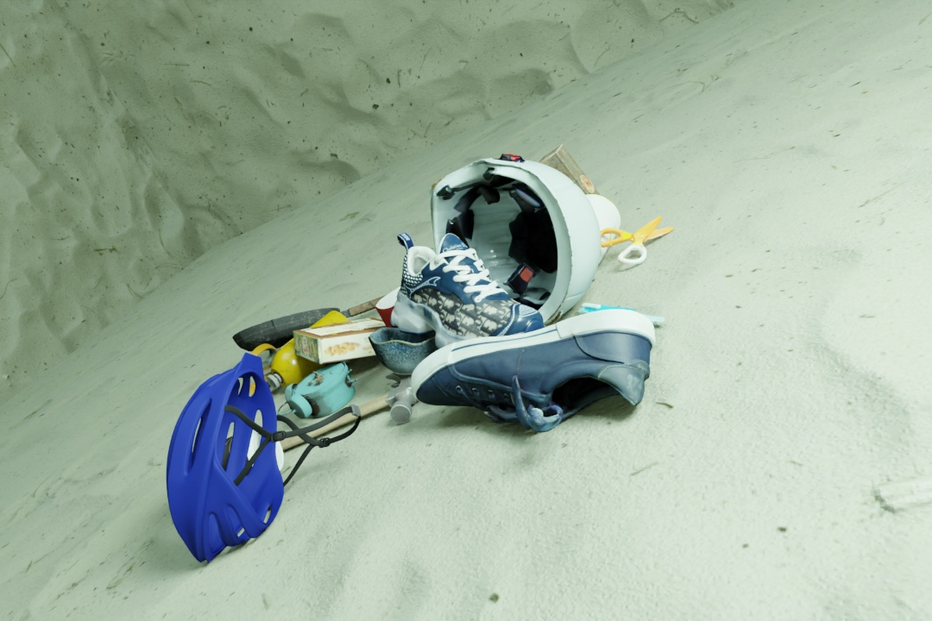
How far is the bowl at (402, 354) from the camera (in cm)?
107.0
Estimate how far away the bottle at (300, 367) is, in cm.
133.4
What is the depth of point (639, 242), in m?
1.096
